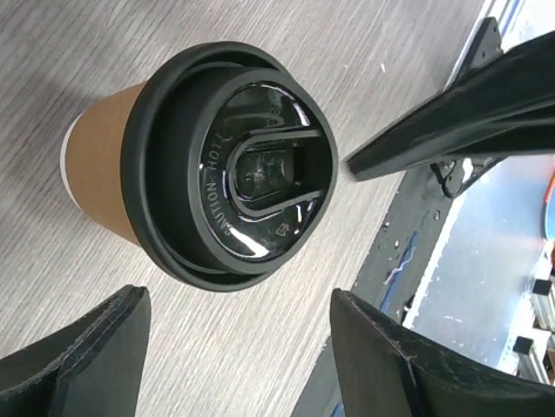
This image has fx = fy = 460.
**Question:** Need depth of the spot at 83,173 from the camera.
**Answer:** 0.180 m.

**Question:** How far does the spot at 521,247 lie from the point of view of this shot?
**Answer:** It's about 0.749 m away.

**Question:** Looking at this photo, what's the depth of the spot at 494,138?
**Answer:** Depth: 0.140 m.

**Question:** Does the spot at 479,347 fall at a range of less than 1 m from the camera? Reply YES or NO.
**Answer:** YES

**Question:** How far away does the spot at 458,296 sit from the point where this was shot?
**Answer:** It's 0.577 m away.

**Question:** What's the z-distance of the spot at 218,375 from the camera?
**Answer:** It's roughly 0.295 m from the lens.

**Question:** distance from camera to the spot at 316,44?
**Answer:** 0.335 m or so.

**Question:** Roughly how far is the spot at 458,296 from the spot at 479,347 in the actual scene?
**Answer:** About 0.136 m apart.

